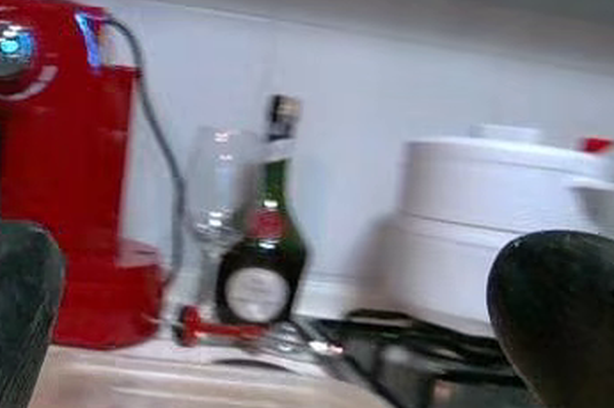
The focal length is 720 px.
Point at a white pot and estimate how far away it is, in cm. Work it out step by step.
Position in the image: (510, 187)
Edges: (406, 166), (612, 192)
Apparent size = √((612 − 406)² + (192 − 166)²) = 208 px
Real size ≈ 17.6 cm
Distance from the camera = focal length × real size / apparent size = 720 × 17.6 / 208 = 60.9 cm
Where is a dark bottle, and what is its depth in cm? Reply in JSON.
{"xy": [261, 266], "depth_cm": 70.6}
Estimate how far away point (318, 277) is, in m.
0.821
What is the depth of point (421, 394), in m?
0.499
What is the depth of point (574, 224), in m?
0.612
